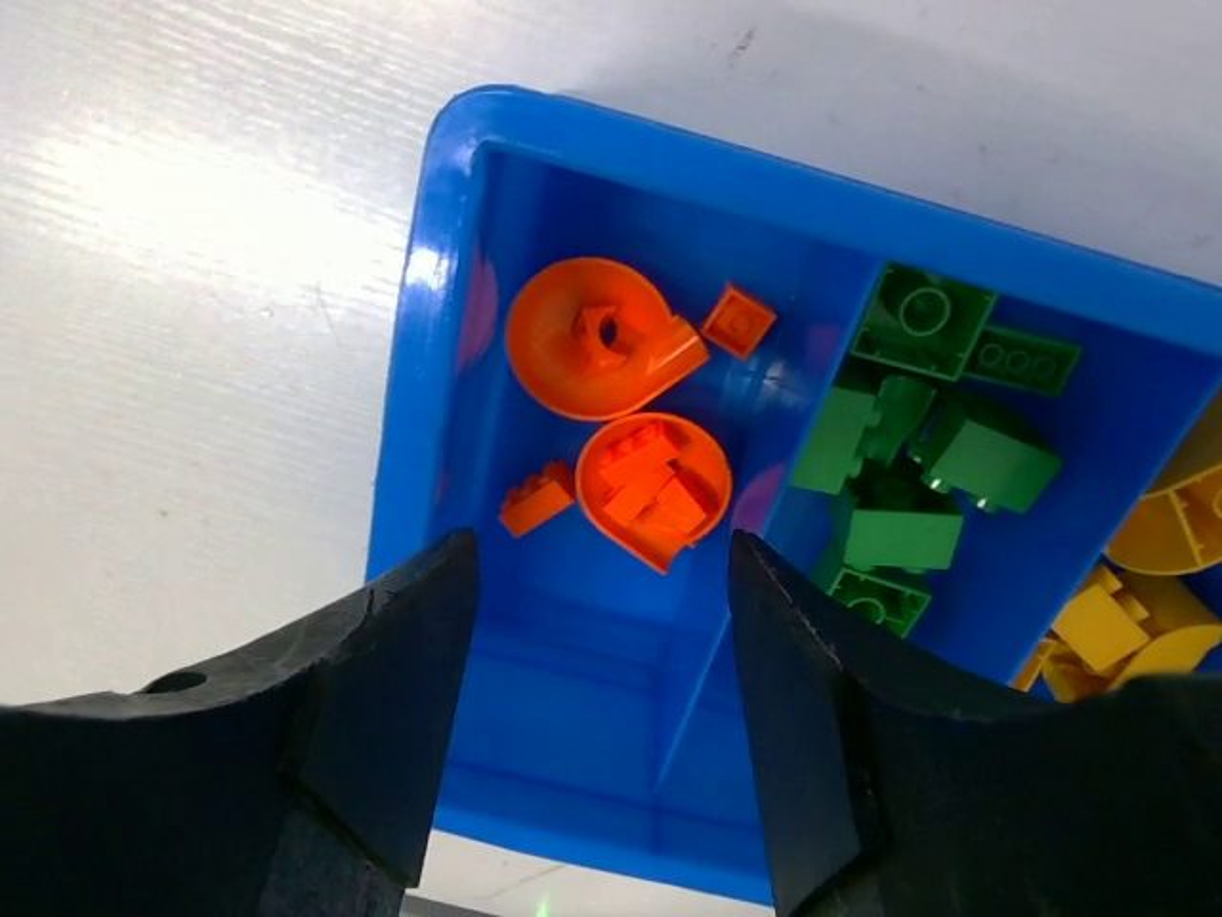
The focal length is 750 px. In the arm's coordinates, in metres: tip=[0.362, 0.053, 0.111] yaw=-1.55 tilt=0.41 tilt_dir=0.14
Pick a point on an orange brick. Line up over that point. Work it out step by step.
Orange brick: pixel (642, 449)
Spot straight below the gripper: (623, 400)
Gap right in the image ≈ 0.006 m
Gap up in the image ≈ -0.015 m
Image right, in the arm's axes = (cos(yaw), sin(yaw)) = (cos(-1.55), sin(-1.55)) = (0.021, -1.000)
Image up, in the arm's axes = (-sin(yaw), cos(yaw)) = (1.000, 0.021)
Move = gap right · image right + gap up · image up = 0.006 · (0.021, -1.000) + (-0.015) · (1.000, 0.021) = (-0.015, -0.006) m
Target = tip + move = (0.362, 0.053) + (-0.015, -0.006) = (0.347, 0.047) m
Length of the move = √((-0.015)² + (-0.006)²) = 0.016 m
Lined up already (within 0.02 m)? 0.016 < 0.02, so yes
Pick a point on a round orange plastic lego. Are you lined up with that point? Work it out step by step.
Round orange plastic lego: pixel (596, 342)
Spot straight below the gripper: (623, 400)
Gap right in the image ≈ -0.008 m
Gap up in the image ≈ 0.018 m
Image right, in the arm's axes = (cos(yaw), sin(yaw)) = (cos(-1.55), sin(-1.55)) = (0.021, -1.000)
Image up, in the arm's axes = (-sin(yaw), cos(yaw)) = (1.000, 0.021)
Move = gap right · image right + gap up · image up = -0.008 · (0.021, -1.000) + 0.018 · (1.000, 0.021) = (0.018, 0.008) m
Target = tip + move = (0.362, 0.053) + (0.018, 0.008) = (0.380, 0.061) m
Length of the move = √(0.018² + 0.008²) = 0.01970 m
Lined up (within 0.02 m)? 0.01970 < 0.02, so yes
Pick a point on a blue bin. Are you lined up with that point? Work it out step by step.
Blue bin: pixel (600, 740)
Spot straight below the gripper: (623, 400)
Gap right in the image ≈ -0.006 m
Gap up in the image ≈ -0.110 m
Image right, in the arm's axes = (cos(yaw), sin(yaw)) = (cos(-1.55), sin(-1.55)) = (0.021, -1.000)
Image up, in the arm's axes = (-sin(yaw), cos(yaw)) = (1.000, 0.021)
Move = gap right · image right + gap up · image up = -0.006 · (0.021, -1.000) + (-0.110) · (1.000, 0.021) = (-0.110, 0.004) m
Target = tip + move = (0.362, 0.053) + (-0.110, 0.004) = (0.252, 0.057) m
Length of the move = √((-0.110)² + 0.004²) = 0.110 m
Lined up (within 0.02 m)? 0.110 ≥ 0.02, so no
